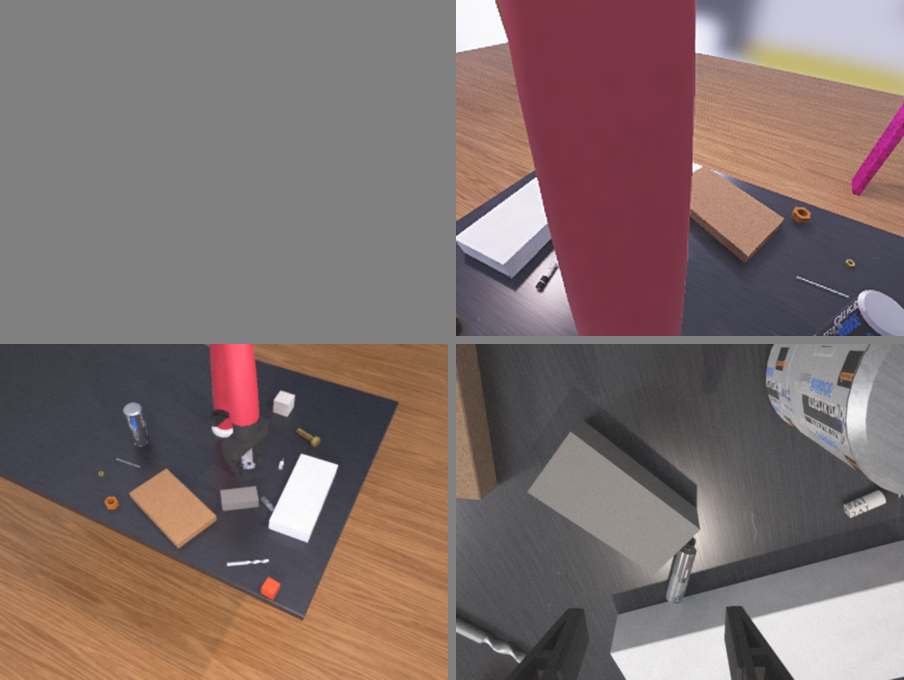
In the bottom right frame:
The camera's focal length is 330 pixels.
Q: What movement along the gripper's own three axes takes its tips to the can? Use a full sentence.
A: The move that takes the tool tip to the can, in its own frame, is 64 mm right, 86 mm up and 9 mm forward.
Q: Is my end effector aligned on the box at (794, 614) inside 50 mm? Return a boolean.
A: False
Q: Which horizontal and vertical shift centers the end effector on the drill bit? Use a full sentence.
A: The alignment correction needed for the drill bit in the tool frame is 162 mm left and 123 mm down.
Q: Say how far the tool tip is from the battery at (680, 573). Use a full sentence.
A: The separation between the fingertips and the battery at (680, 573) measures 117 mm.
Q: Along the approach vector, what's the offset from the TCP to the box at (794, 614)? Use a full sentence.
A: In the pointing direction, the distance still to close between the jaws and the box at (794, 614) is 80 mm.
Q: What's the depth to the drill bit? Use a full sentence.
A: The distance between the lens and the drill bit is 287 mm.
